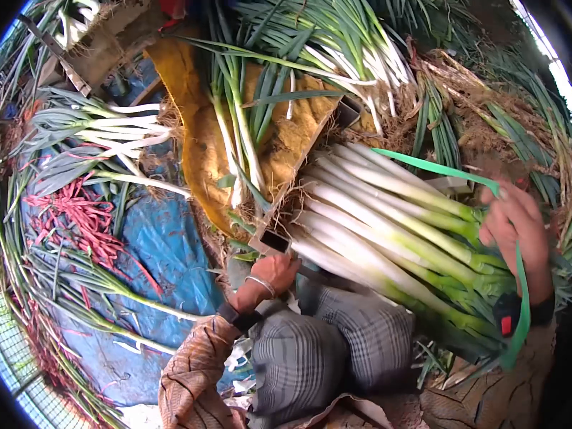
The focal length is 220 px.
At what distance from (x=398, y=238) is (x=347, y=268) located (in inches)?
3.94

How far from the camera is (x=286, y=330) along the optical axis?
0.751 feet

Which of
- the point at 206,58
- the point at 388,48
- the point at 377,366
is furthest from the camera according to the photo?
the point at 206,58

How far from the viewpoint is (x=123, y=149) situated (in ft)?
1.724

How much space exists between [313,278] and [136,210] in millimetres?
552

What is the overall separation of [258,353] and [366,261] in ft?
0.710

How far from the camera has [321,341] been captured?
20.9cm

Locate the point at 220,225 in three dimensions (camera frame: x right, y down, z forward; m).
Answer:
(-0.189, 0.031, 0.612)

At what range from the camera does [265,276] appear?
1.178 feet

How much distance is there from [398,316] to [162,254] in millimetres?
618

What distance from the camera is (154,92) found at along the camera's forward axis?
0.565 m

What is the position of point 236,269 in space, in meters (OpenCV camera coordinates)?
(-0.139, 0.154, 0.589)

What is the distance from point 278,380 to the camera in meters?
0.201

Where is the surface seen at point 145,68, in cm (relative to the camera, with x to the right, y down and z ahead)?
(-55.1, -55.7, 57.6)

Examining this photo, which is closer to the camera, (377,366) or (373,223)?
(377,366)

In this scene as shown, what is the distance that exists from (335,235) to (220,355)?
0.259 meters

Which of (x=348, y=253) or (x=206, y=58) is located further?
(x=206, y=58)

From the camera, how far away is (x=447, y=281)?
29.9cm

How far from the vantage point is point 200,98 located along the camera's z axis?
610 millimetres

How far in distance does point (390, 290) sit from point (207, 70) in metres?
0.828

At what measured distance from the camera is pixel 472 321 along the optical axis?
0.266 m

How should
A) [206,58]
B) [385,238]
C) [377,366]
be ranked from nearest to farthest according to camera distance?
[377,366] < [385,238] < [206,58]

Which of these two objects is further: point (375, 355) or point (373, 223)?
point (373, 223)
